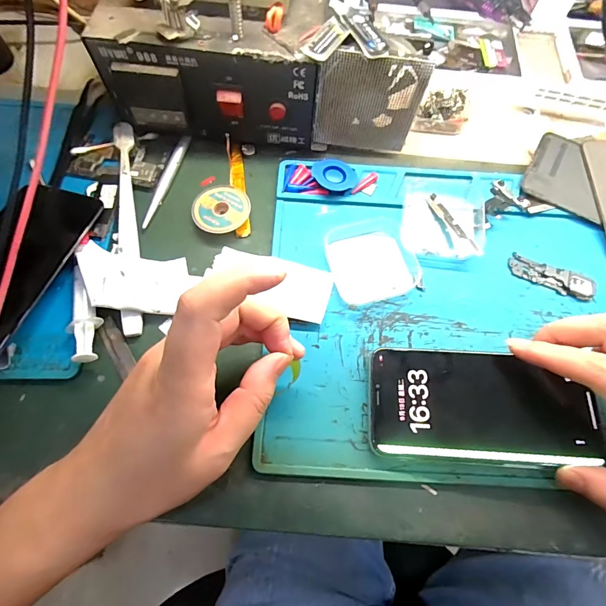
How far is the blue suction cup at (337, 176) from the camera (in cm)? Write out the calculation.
Edges: (313, 176), (357, 176)
True size across the view ≈ 3.8 cm
Size in pixels = 357 - 313 = 44 px
Focal length ≈ 370 px
Depth = focal length × true size / size in pixels = 370 × 3.8 / 44 = 32.0 cm
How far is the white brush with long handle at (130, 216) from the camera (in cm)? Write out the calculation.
Edges: (123, 122), (132, 337)
True size across the view ≈ 16.6 cm
Size in pixels = √((132 - 123)² + (337 - 122)²) = 215 px
Depth = focal length × true size / size in pixels = 370 × 16.6 / 215 = 28.6 cm
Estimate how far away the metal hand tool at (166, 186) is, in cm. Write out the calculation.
Edges: (186, 136), (142, 229)
True size across the view ≈ 8.6 cm
Size in pixels = √((186 - 142)² + (229 - 136)²) = 103 px
Depth = focal length × true size / size in pixels = 370 × 8.6 / 103 = 30.9 cm
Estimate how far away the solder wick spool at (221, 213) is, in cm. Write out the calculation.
Edges: (191, 209), (251, 209)
True size across the view ≈ 4.8 cm
Size in pixels = 251 - 191 = 60 px
Depth = focal length × true size / size in pixels = 370 × 4.8 / 60 = 29.6 cm
